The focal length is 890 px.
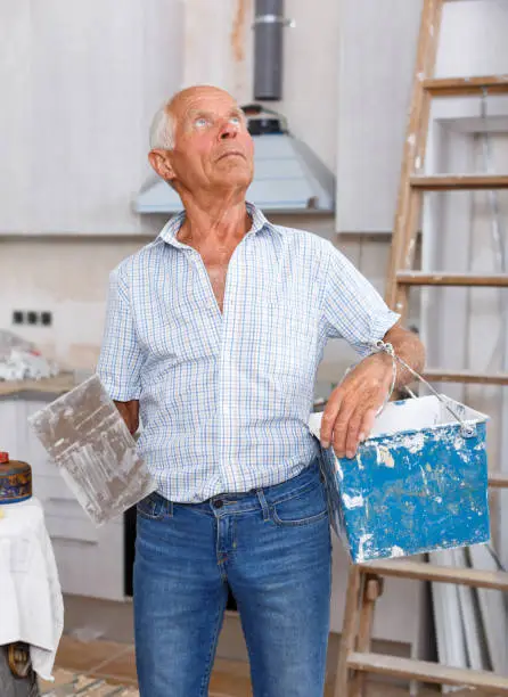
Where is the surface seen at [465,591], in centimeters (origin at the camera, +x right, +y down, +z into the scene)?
(63, 73, 267)

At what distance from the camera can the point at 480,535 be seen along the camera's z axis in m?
1.34

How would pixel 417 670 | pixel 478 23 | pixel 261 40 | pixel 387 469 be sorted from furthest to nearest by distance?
pixel 261 40, pixel 478 23, pixel 417 670, pixel 387 469

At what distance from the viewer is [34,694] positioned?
2.11 metres

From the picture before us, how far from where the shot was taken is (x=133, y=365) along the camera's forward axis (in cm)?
153

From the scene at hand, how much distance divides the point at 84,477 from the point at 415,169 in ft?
4.73

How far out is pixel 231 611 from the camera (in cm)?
305

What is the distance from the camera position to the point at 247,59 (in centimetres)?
340

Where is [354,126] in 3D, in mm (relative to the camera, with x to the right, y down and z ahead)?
(325, -714, 2879)

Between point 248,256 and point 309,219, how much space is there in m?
1.89

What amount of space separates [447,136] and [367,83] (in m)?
0.31

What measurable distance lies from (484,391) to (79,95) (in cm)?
178

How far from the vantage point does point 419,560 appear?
2566mm

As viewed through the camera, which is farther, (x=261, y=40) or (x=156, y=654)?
(x=261, y=40)

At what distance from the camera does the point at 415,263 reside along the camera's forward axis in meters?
3.01

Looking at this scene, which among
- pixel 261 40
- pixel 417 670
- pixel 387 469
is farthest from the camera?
pixel 261 40

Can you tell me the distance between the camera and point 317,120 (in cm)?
329

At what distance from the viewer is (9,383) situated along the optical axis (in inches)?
133

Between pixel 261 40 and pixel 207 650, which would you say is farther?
pixel 261 40

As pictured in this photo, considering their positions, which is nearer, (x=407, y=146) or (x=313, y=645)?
(x=313, y=645)

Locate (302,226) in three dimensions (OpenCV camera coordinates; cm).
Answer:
(18, -46, 332)

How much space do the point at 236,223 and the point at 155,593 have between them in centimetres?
62

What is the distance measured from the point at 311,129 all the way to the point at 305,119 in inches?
1.8
